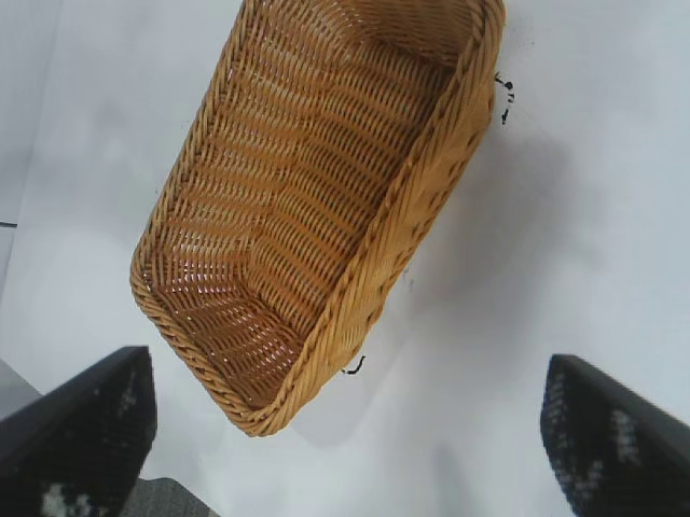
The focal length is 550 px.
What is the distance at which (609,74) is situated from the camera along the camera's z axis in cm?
31.1

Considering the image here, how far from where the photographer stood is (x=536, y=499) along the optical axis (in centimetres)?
30.5

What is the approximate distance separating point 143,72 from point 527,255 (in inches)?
17.04

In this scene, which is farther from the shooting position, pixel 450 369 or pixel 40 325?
pixel 40 325

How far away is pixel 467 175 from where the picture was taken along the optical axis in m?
0.350

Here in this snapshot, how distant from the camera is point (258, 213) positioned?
0.432 metres

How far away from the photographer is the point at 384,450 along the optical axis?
0.359 meters

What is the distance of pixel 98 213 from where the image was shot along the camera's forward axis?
577 mm

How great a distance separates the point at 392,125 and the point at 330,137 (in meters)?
0.053

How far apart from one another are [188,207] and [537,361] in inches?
9.92

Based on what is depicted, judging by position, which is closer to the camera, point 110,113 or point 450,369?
point 450,369

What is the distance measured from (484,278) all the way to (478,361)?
0.163ft

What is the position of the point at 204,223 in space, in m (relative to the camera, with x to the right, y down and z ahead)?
(-0.105, -0.017, 0.405)

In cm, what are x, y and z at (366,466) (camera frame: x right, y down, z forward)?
(1.2, 14.6, 36.7)

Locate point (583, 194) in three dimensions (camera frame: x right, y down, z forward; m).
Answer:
(0.131, -0.029, 0.311)

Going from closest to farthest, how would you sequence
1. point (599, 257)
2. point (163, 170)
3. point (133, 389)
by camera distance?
1. point (133, 389)
2. point (599, 257)
3. point (163, 170)

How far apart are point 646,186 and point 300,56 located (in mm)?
238

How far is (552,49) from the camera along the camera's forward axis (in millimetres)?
331

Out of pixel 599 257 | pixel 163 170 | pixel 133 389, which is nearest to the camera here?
pixel 133 389

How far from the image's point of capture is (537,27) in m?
0.338

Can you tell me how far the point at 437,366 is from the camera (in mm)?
346

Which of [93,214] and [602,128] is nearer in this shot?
[602,128]

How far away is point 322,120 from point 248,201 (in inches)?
3.32
